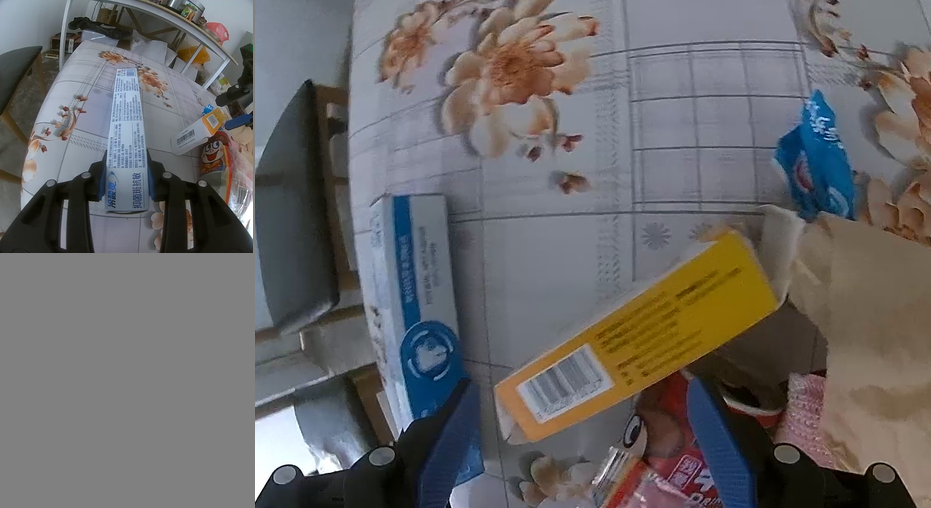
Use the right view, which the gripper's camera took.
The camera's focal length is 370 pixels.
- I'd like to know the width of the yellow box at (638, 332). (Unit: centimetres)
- Roughly 3.0 cm
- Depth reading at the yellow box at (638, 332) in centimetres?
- Roughly 12.9 cm
